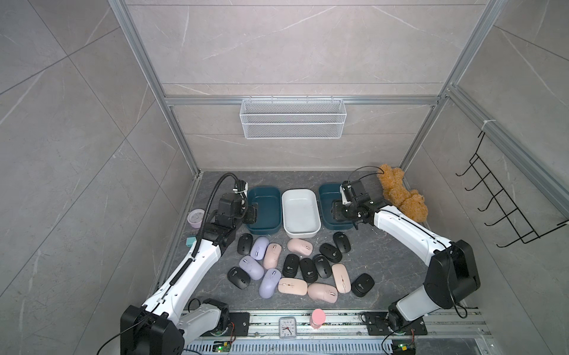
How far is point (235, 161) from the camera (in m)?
1.224
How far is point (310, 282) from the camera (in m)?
0.837
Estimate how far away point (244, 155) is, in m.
1.205
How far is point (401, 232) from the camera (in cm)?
53.6
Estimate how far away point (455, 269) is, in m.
0.486
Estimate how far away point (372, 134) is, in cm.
108.8
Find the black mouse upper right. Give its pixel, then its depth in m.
(330, 253), 0.899 m
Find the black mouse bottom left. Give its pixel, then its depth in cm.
(241, 279), 82.7 cm
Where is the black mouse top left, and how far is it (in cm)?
(245, 243), 92.2 cm
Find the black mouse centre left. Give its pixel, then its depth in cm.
(291, 262), 87.1 cm
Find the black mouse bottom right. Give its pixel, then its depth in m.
(362, 283), 0.817 m
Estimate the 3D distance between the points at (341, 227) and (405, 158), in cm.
57.6
